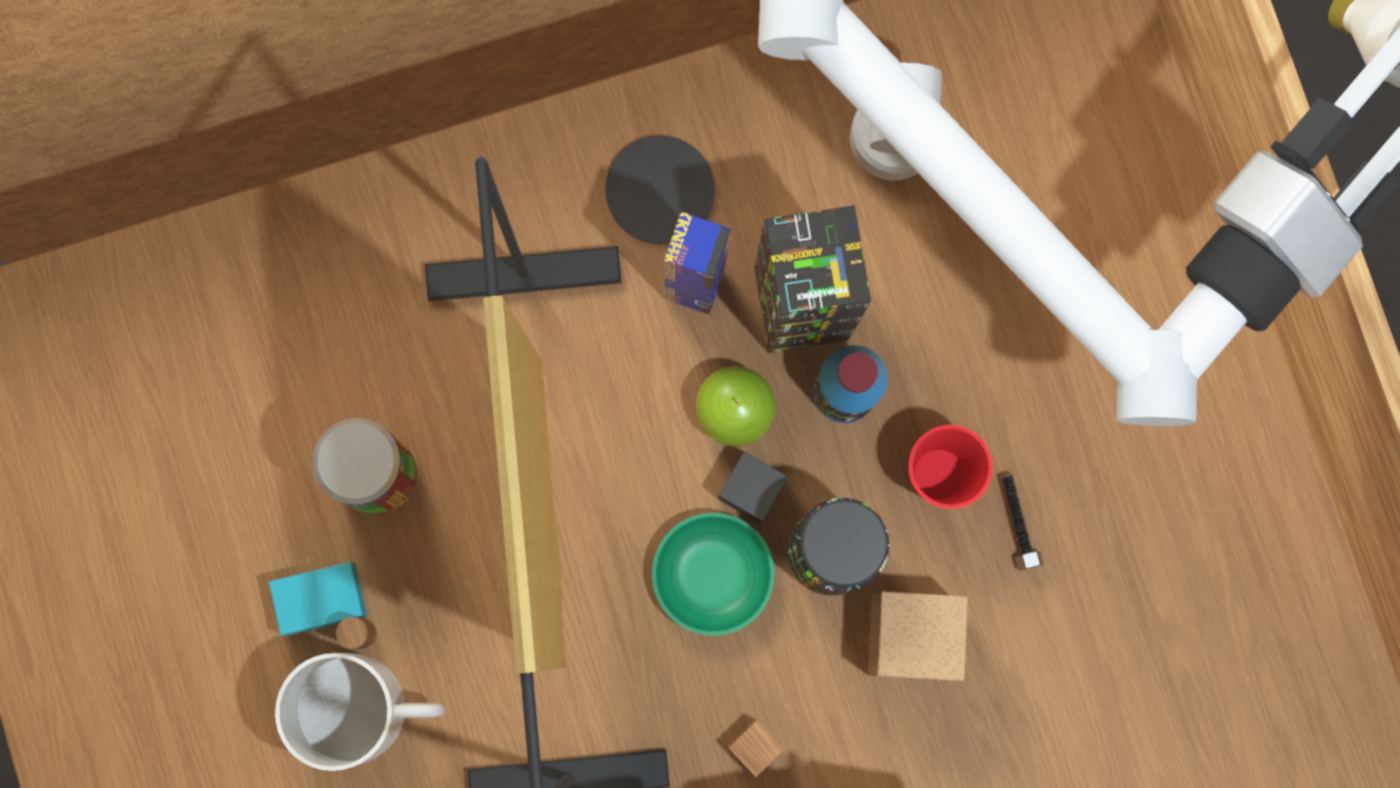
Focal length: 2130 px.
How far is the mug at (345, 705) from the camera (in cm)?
163.5
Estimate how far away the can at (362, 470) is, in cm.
160.4
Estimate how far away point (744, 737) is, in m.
1.693
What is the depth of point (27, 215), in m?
2.106
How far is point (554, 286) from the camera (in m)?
1.756
